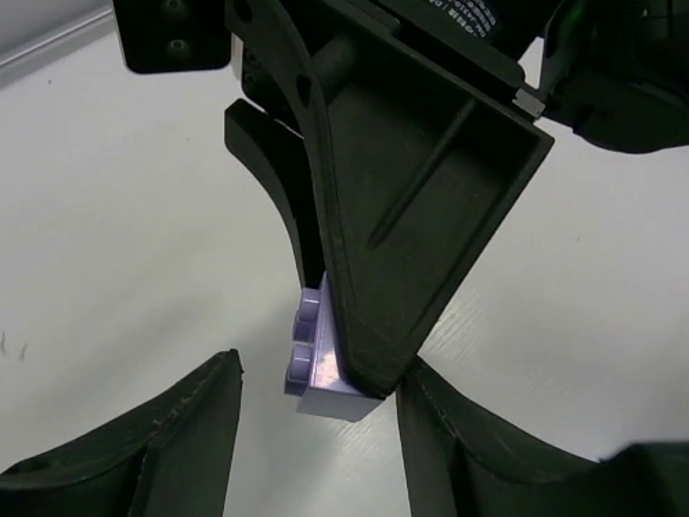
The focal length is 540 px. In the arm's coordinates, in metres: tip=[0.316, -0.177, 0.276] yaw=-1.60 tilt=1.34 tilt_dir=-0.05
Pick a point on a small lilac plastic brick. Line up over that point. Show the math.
Small lilac plastic brick: pixel (314, 379)
Going straight down, the gripper lands at: (315, 365)
Error right in the image ≈ -0.001 m
Error up in the image ≈ -0.010 m
Image right, in the arm's axes = (cos(yaw), sin(yaw)) = (cos(-1.60), sin(-1.60)) = (-0.029, -1.000)
Image up, in the arm's axes = (-sin(yaw), cos(yaw)) = (1.000, -0.029)
Move = error right × image right + error up × image up = -0.001 × (-0.029, -1.000) + (-0.010) × (1.000, -0.029) = (-0.010, 0.001) m
Target = tip + move = (0.316, -0.177) + (-0.010, 0.001) = (0.306, -0.176) m
Length of the move = √((-0.010)² + 0.001²) = 0.010 m
Lined up to begin with (within 0.02 m)? 0.010 < 0.02, so yes
